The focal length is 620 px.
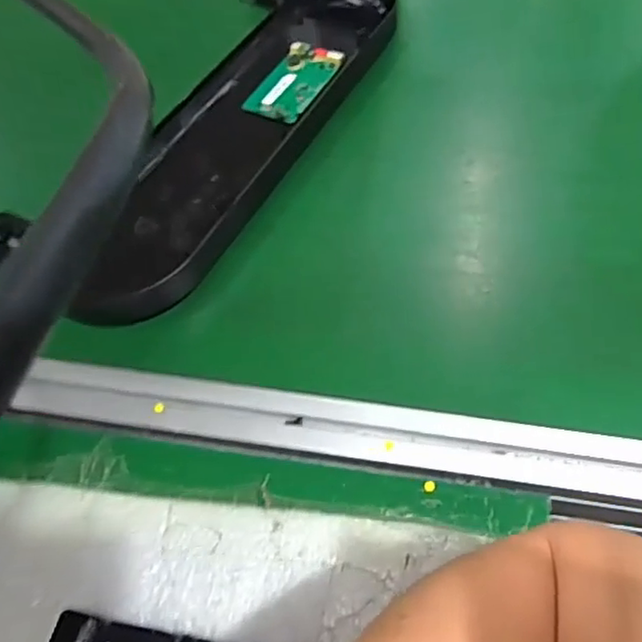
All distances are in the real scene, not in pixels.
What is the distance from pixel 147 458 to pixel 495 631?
0.28 m

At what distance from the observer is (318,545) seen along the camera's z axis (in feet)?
1.28

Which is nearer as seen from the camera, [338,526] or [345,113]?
[338,526]

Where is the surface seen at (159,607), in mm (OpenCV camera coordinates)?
(-90, 165, 383)

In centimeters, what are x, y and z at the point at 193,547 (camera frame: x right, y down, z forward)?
(-7.5, 13.8, 40.1)

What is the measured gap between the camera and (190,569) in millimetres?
395

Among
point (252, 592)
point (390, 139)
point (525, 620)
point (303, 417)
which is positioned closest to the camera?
point (525, 620)

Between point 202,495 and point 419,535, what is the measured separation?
0.468ft

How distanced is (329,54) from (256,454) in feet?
1.43

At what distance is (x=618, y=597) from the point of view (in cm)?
22.2

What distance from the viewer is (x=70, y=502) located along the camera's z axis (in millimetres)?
429

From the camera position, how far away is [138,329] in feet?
1.63

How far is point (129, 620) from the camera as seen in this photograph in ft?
1.25

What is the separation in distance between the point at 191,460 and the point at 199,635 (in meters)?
0.11

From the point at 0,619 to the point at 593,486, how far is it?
371 millimetres

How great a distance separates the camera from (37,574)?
404 millimetres

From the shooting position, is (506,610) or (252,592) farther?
(252,592)

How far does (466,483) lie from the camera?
409 millimetres

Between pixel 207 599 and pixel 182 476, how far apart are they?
0.08m

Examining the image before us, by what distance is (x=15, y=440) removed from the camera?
46.3 cm

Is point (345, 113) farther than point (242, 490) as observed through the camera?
Yes

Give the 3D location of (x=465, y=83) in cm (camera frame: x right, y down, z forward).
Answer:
(16.7, -27.0, 67.8)

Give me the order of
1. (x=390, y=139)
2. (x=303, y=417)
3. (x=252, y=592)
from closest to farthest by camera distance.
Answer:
(x=252, y=592), (x=303, y=417), (x=390, y=139)
